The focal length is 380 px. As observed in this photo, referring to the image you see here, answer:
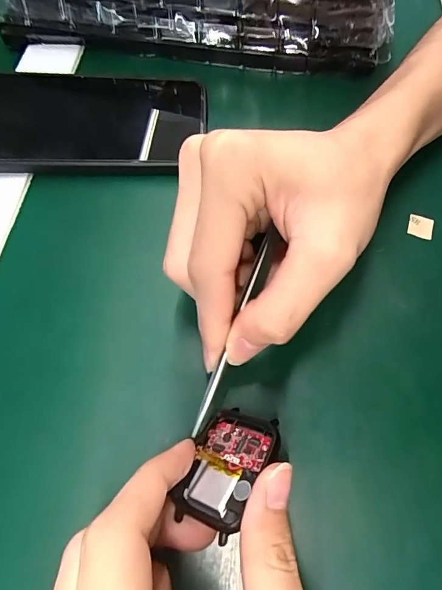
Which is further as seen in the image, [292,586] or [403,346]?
[403,346]

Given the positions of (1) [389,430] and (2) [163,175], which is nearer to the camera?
(1) [389,430]

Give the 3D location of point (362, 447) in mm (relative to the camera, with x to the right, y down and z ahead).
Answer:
(70, 73, 182)

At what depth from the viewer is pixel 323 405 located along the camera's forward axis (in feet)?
0.64

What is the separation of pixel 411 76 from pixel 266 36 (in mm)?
116

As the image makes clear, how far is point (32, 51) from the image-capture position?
0.31m

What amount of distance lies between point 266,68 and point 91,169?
153 mm

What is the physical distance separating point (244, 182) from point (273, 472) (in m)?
0.11

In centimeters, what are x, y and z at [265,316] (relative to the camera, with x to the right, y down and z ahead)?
(1.9, 0.8, 15.3)

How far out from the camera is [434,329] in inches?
7.71

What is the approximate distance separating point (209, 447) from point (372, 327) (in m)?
0.10

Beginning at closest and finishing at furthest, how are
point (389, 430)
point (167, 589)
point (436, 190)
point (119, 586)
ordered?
point (119, 586)
point (167, 589)
point (389, 430)
point (436, 190)

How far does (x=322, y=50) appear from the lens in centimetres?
26.2

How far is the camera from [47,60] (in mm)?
315

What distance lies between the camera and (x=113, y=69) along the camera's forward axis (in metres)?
0.30

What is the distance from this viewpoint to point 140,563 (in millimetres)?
127

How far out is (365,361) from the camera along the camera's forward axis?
0.20 m

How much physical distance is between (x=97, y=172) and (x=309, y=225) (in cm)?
15.2

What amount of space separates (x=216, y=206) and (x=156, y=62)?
8.33 inches

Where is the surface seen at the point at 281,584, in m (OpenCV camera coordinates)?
(0.021, 0.095, 0.132)

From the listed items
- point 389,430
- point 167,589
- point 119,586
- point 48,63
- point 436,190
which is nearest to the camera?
point 119,586

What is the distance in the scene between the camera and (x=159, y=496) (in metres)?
0.14

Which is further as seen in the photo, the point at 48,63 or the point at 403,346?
the point at 48,63
